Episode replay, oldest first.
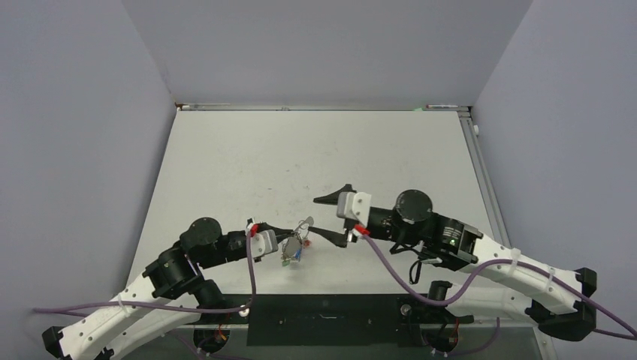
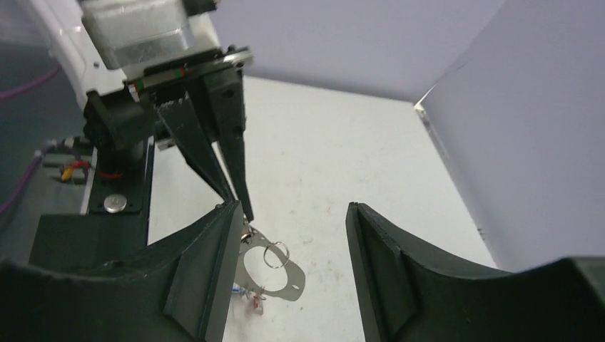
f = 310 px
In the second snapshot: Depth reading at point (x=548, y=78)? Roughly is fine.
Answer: 25 inches
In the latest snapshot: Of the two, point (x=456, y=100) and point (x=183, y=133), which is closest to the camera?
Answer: point (x=183, y=133)
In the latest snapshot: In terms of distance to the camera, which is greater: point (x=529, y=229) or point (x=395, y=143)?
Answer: point (x=395, y=143)
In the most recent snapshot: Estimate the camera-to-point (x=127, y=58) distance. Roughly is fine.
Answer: 5 inches
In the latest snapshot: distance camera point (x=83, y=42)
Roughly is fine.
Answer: 15 inches
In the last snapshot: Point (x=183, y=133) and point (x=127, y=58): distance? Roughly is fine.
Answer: 3 inches
